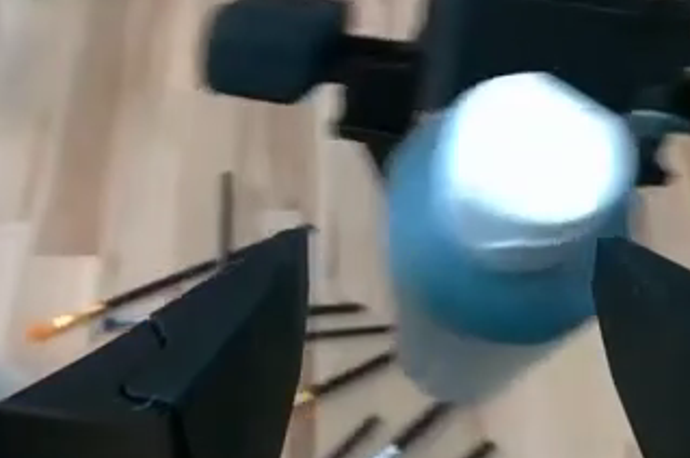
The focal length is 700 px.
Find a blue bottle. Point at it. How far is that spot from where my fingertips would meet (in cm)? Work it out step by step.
Where the fingertips would meet: pixel (459, 279), depth ≈ 11.0 cm
Blue bottle: pixel (511, 169), depth ≈ 10.4 cm
Ahead = object depth - fingertip depth = 10.4 - 11.0 = -0.6 cm
Right of the fingertips ≈ 0.7 cm
Down from the fingertips ≈ -1.7 cm
Distance = √(ahead² + right² + down²) = √((-0.6)² + 0.7² + (-1.7)²) = 1.9 cm
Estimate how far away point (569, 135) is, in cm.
10.7
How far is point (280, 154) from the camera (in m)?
0.468
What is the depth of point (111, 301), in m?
0.410
